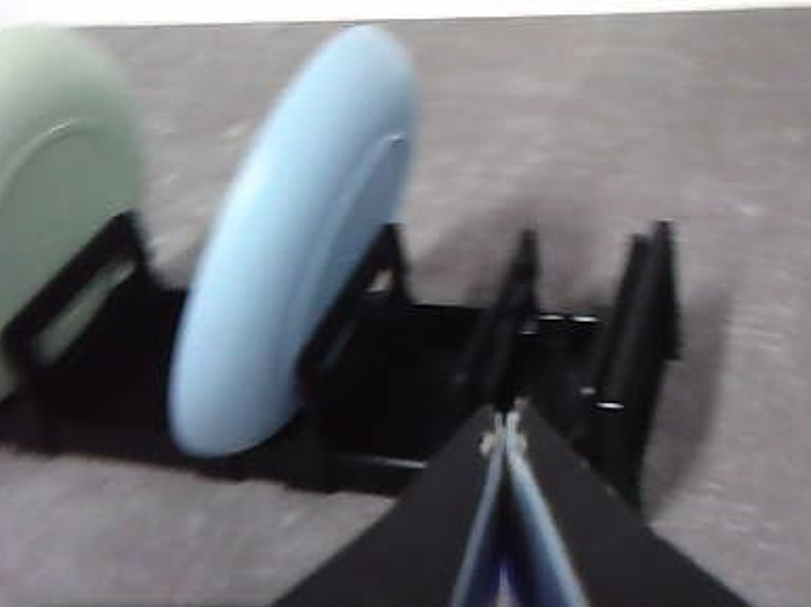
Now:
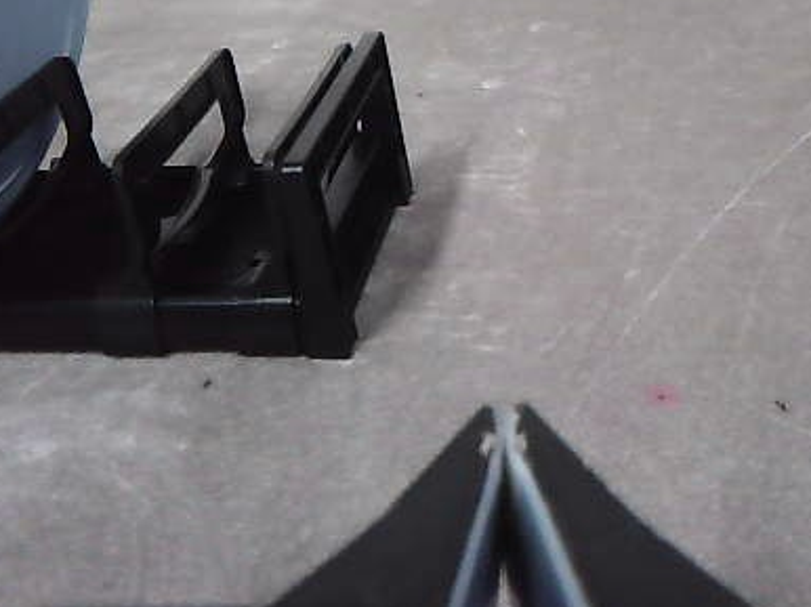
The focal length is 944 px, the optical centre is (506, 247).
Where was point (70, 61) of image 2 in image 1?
[394, 226]
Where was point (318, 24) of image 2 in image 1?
[579, 115]
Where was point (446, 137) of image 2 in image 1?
[709, 277]
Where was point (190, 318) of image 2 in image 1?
hidden
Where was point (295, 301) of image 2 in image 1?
hidden
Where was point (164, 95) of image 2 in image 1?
[446, 197]
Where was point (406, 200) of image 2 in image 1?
[675, 354]
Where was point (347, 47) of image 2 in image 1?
[638, 242]
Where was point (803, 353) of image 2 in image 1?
out of view
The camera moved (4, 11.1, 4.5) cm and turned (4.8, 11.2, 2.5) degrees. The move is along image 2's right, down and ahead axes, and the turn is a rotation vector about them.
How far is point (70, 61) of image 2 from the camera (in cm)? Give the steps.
In image 1: (394, 226)
Lens distortion: small
Corrected for the turn = (394, 226) rotated by (-4.8, -11.2, -2.5) degrees = (200, 316)
Disparity in y = 316 - 61 = 255 px
Pixels from centre = 316 - 247 = 69 px
Depth = (focal length * move down - pixels from centre * move ahead) / disparity = (944 * 11.1 - 69 * 4.5) / 255 = (10478.4 - 310.5) / 255 = 10167.9 / 255 = 39.9 cm
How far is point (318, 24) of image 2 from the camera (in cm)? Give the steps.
In image 1: (579, 115)
Lens distortion: small
Corrected for the turn = (579, 115) rotated by (-4.8, -11.2, -2.5) degrees = (390, 196)
Disparity in y = 196 - 24 = 172 px
Pixels from centre = 196 - 247 = -51 px
Depth = (focal length * move down - pixels from centre * move ahead) / disparity = (944 * 11.1 - (-51) * 4.5) / 172 = (10478.4 - (-229.5)) / 172 = 10707.9 / 172 = 62.3 cm
